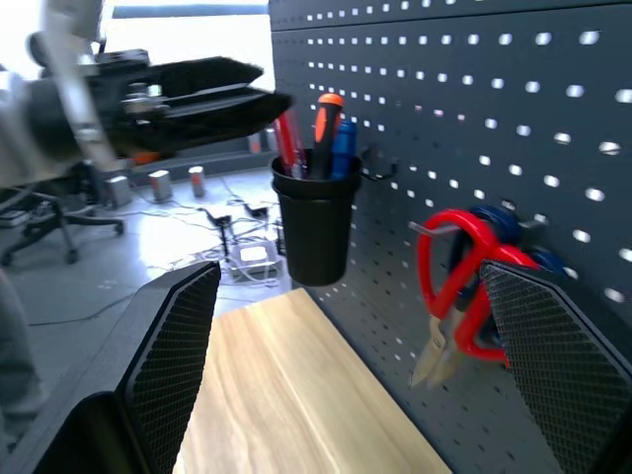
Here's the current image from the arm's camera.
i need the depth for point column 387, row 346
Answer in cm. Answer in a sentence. Point column 387, row 346 appears at a camera distance of 44.0cm.
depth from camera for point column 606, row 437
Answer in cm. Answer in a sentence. Relative to the camera, point column 606, row 437 sits at a depth of 6.3cm.
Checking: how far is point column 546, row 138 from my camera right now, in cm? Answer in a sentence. The distance from the camera to point column 546, row 138 is 20.2cm.
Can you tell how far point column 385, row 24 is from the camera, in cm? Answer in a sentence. From the lens, point column 385, row 24 is about 29.7cm away.
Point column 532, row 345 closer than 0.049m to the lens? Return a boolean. False
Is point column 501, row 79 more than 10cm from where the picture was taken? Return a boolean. True
